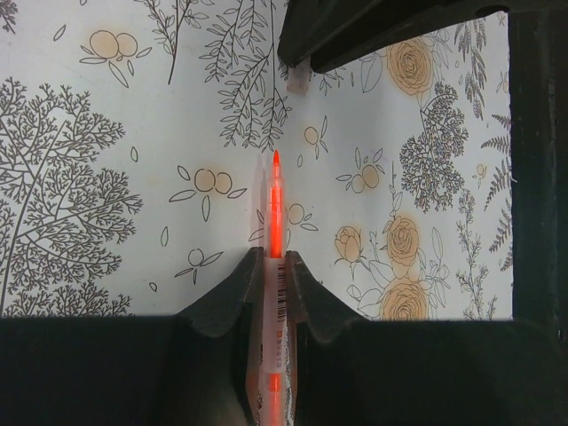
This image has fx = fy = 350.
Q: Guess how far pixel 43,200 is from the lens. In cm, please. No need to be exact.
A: Maybe 12 cm.
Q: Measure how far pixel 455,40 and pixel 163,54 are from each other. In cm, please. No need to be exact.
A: Roughly 19 cm.
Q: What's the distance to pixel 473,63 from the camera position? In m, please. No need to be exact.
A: Roughly 0.24 m.
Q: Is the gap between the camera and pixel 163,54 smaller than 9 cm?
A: nope
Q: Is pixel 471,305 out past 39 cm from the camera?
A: nope
